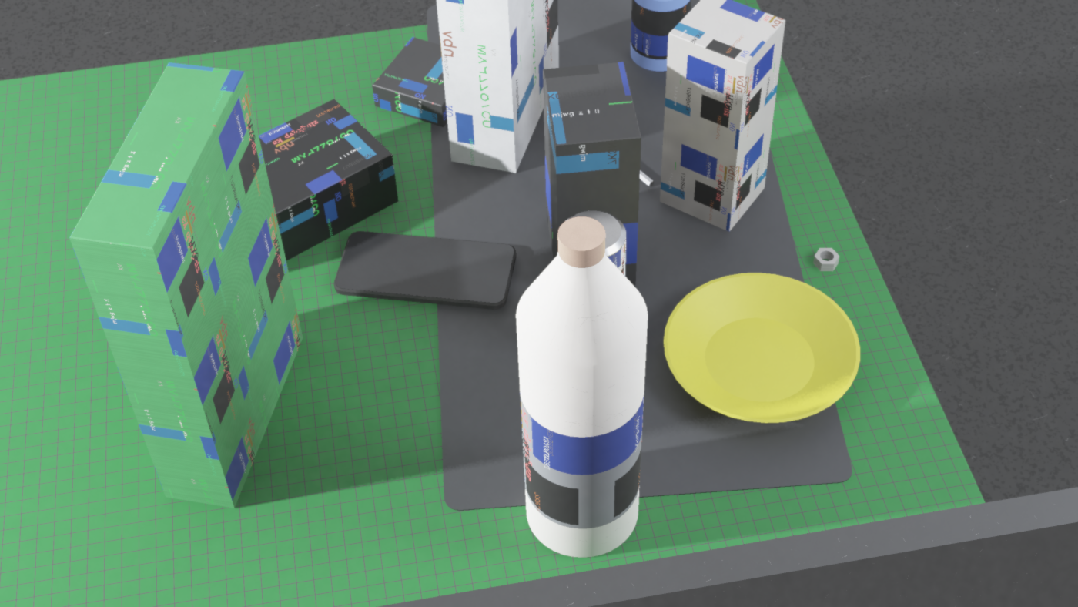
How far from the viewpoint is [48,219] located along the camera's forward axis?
1.40m

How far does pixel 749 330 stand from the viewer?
50.67 inches

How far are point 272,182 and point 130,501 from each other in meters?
0.32

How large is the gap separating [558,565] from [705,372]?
8.69 inches

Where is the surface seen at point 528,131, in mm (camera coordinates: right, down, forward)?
(-10, -167, 1447)

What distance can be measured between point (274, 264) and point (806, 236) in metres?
0.49

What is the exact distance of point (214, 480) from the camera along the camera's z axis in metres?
1.16

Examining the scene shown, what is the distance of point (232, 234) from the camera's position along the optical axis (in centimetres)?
109.7

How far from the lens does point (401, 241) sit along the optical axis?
136.1 centimetres

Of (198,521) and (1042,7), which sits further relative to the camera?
(1042,7)

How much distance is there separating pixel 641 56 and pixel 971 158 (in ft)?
3.23

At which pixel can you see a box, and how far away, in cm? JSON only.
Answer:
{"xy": [414, 83], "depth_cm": 147.6}

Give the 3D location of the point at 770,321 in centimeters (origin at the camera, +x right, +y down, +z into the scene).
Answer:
(20.1, 1.6, 129.3)

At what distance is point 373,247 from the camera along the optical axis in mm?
1357

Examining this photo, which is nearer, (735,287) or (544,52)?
(735,287)

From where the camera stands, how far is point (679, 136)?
4.348 ft

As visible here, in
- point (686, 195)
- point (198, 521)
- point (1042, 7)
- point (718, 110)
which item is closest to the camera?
point (198, 521)

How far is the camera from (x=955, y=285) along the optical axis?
2.15m
